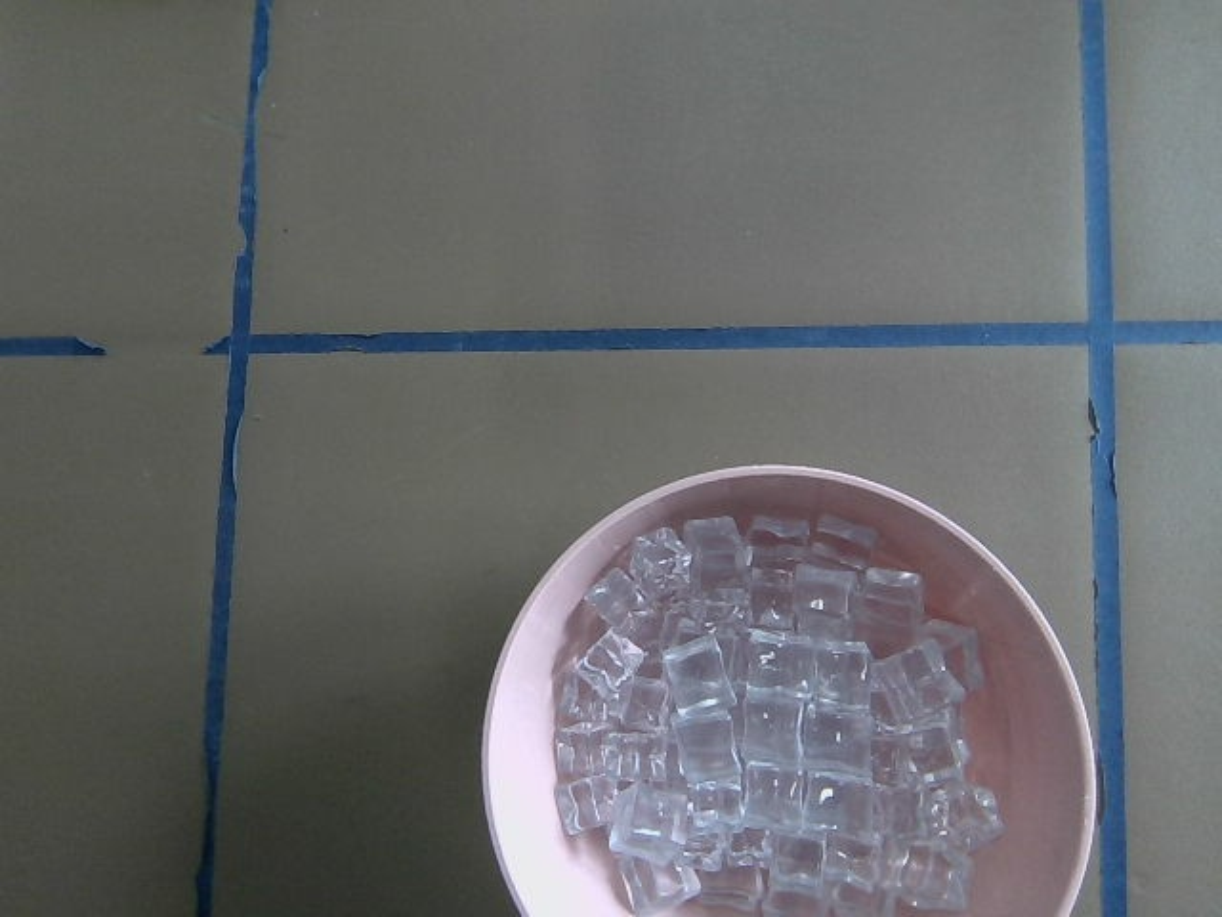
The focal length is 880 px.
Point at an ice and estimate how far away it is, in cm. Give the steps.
Location: (583, 801)
Opposite edges: (560, 811), (616, 796)
Apparent span = sqrt((616 - 560)^2 + (811 - 796)^2) = 58 px
Real span: about 2.3 cm
Distance from the camera = focal length * real span / apparent span = 880 * 2.3 / 58 = 34.9 cm
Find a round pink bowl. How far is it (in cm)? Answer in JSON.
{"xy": [1028, 734], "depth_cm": 31.6}
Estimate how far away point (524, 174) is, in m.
0.430
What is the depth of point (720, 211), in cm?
41.5
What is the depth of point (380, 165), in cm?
44.2
